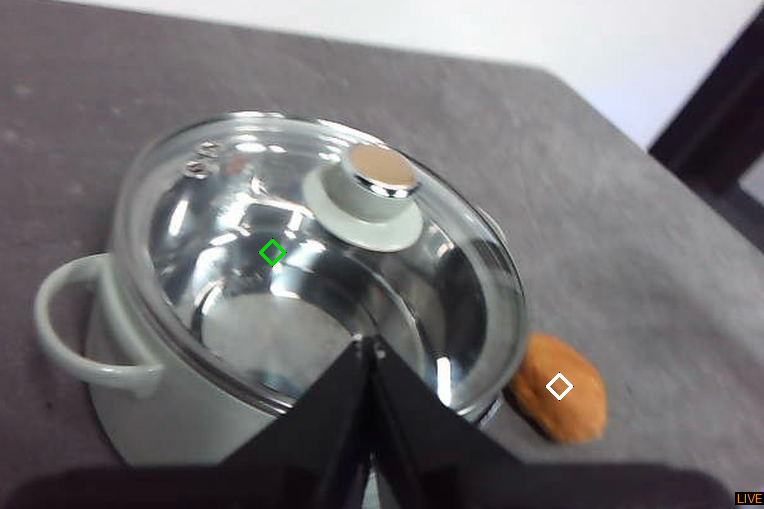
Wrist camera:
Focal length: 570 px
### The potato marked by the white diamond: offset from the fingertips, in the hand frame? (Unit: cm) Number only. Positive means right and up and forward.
14.5, -18.7, 25.6

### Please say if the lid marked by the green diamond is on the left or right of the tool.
left

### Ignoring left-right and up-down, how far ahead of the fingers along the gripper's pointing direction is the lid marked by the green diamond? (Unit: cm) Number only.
27.5

